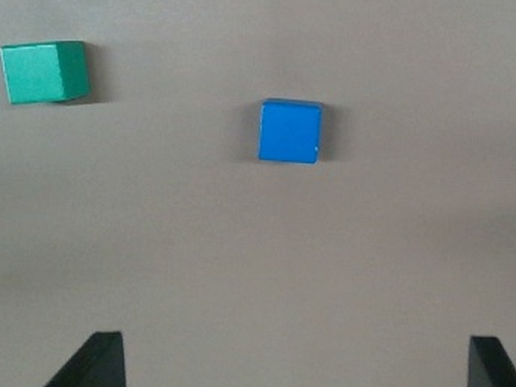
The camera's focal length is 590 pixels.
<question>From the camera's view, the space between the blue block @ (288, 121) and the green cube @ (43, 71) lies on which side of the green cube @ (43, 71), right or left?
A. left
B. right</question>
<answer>B</answer>
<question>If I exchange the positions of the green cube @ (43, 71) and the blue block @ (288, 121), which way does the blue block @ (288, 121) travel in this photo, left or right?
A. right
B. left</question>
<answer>B</answer>
